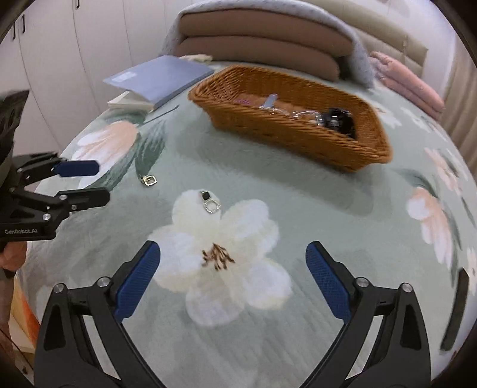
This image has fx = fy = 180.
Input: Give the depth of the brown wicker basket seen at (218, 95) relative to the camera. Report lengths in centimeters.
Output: 27.6 centimeters
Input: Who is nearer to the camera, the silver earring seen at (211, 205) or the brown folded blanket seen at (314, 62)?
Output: the silver earring
